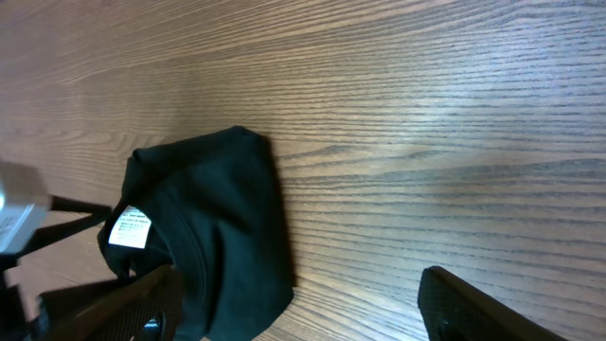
How far away along the pointing direction is the black fabric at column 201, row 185 from the gripper fingertips?
(A) 0.16 m
(B) 0.10 m
(C) 0.07 m
(A) 0.16 m
Relative to my gripper, is the black fabric on the left or the right?
(A) left
(B) right
(A) left
